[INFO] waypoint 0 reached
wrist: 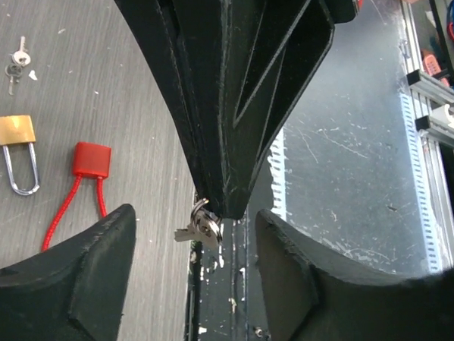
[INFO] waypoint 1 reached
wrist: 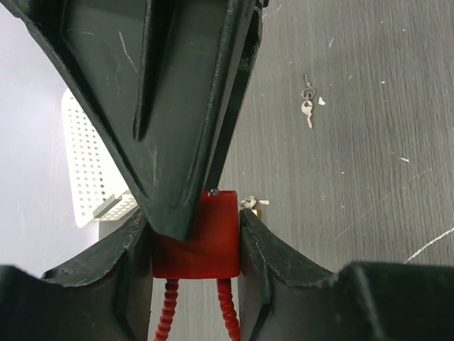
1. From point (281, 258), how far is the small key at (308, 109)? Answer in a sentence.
The small key at (308, 109) lies at a distance from point (281, 258) of about 12.5 in.
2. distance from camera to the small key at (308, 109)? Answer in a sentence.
The small key at (308, 109) lies at roughly 15.0 in from the camera.
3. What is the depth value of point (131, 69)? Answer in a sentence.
Point (131, 69) has a depth from the camera of 3.7 in.
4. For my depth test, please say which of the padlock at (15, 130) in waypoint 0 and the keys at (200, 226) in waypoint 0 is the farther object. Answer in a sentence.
Comparing the keys at (200, 226) in waypoint 0 and the padlock at (15, 130) in waypoint 0, the more distant object is the padlock.
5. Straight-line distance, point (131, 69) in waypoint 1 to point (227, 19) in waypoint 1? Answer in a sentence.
The direct distance between point (131, 69) in waypoint 1 and point (227, 19) in waypoint 1 works out to 1.2 in.
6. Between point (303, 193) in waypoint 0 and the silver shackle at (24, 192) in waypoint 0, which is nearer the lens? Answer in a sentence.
In the comparison between the silver shackle at (24, 192) in waypoint 0 and point (303, 193) in waypoint 0, the closer to the camera is the silver shackle at (24, 192) in waypoint 0.
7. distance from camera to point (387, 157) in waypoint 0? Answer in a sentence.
The camera sees point (387, 157) in waypoint 0 at a depth of 24.5 in.
